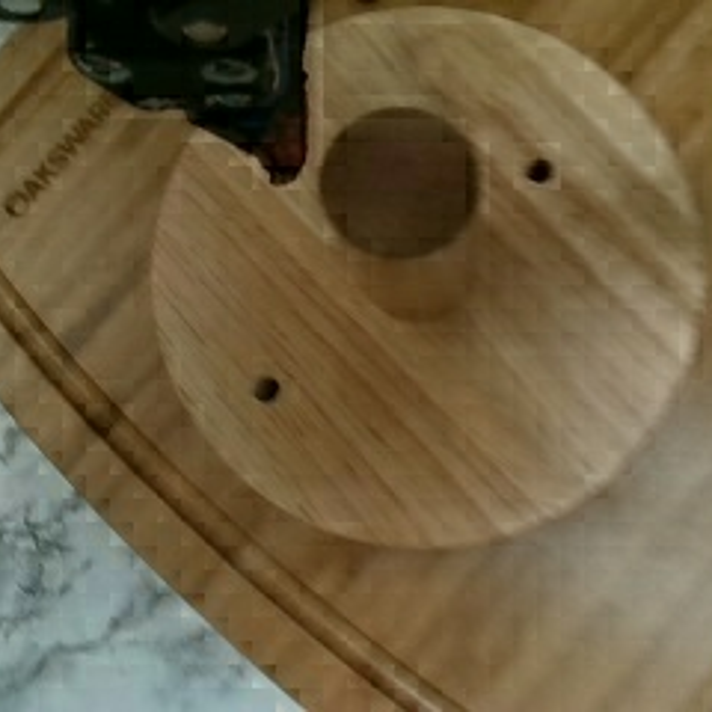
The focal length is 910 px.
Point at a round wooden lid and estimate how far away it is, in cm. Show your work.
Pixel: (428, 428)
Endpoints: (230, 461), (638, 103)
Size in the image = sqrt((638 - 230)**2 + (461 - 103)**2) = 543 px
True size ~ 13.9 cm
Distance = focal length * true size / size in the image = 910 * 13.9 / 543 = 23.3 cm
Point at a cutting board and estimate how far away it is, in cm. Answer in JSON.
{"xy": [698, 594], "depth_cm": 23.8}
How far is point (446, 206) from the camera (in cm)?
17.0
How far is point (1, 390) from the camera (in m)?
0.271
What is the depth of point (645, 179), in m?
0.233
